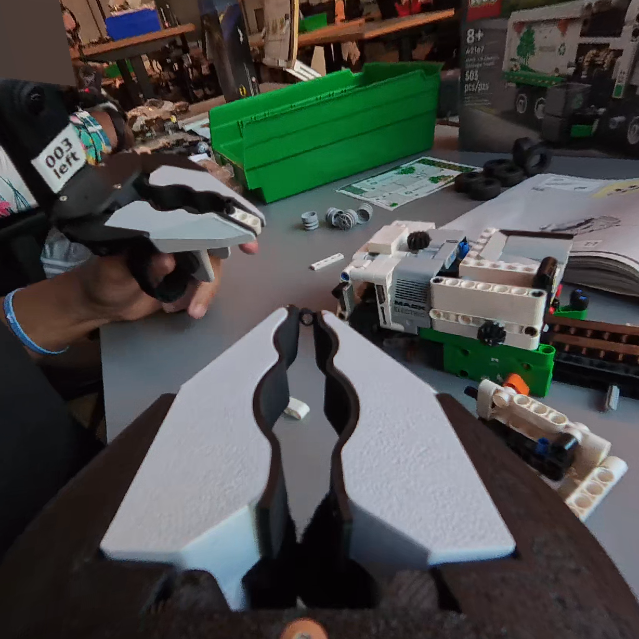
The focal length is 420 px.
Range to the surface at (204,342)?
[1] 65 cm
[2] 34 cm
Answer: 2
Range to the surface at (438,204)?
[1] 47 cm
[2] 199 cm
[3] 409 cm
[4] 97 cm
Answer: 1
Range to the surface at (33,477)?
[1] 24 cm
[2] 38 cm
Answer: 1
Range to the surface at (184,29)?
[1] 136 cm
[2] 248 cm
[3] 74 cm
Answer: 2
Range to the surface at (342,228)?
[1] 24 cm
[2] 165 cm
[3] 46 cm
[4] 87 cm
Answer: 3
Range to the surface at (414,437)?
[1] 8 cm
[2] 5 cm
[3] 3 cm
Answer: 1
Q: distance between the surface at (33,477) and the surface at (438,204)?
[1] 28 cm
[2] 43 cm
Answer: 2
Please determine how far apart the surface at (204,342) and the surface at (184,29) are.
[1] 276 cm
[2] 152 cm
[3] 46 cm
[4] 84 cm
Answer: 1
